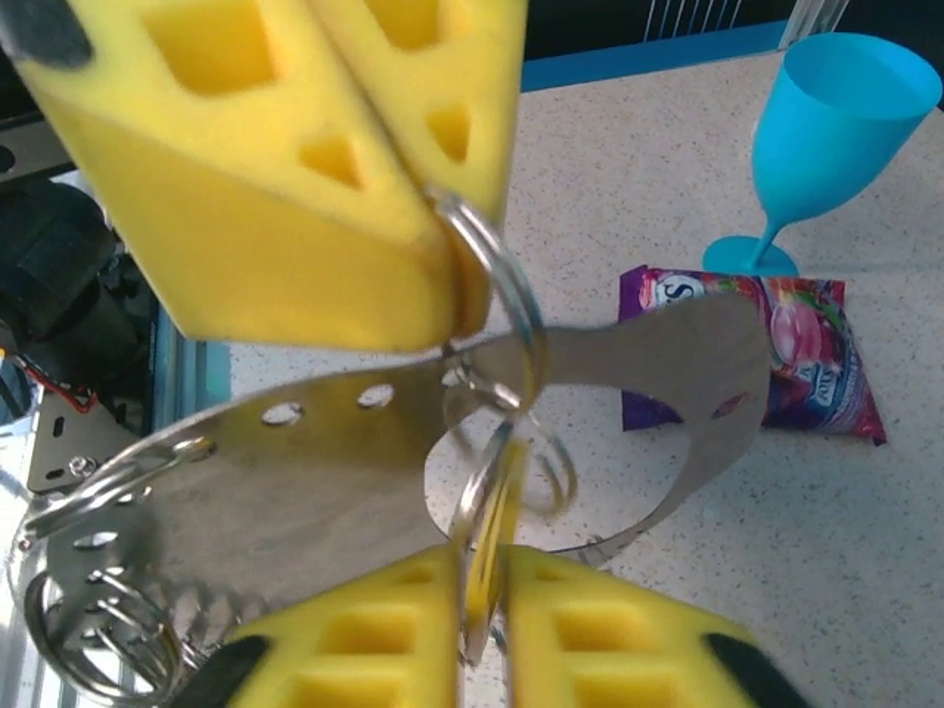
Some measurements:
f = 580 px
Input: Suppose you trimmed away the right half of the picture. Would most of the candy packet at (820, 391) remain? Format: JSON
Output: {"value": "no"}
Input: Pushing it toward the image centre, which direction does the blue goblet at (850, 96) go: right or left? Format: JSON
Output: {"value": "left"}
